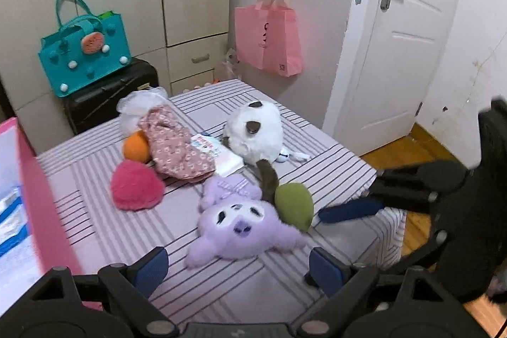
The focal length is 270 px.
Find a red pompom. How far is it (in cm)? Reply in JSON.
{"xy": [137, 189], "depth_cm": 26.5}
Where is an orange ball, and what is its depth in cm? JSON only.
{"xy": [136, 147], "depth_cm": 30.9}
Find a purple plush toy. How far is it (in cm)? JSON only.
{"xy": [238, 225], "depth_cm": 23.4}
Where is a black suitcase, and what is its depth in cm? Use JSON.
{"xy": [90, 105], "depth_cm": 74.9}
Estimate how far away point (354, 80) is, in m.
0.869
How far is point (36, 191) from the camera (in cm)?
20.4
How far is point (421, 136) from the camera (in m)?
1.434
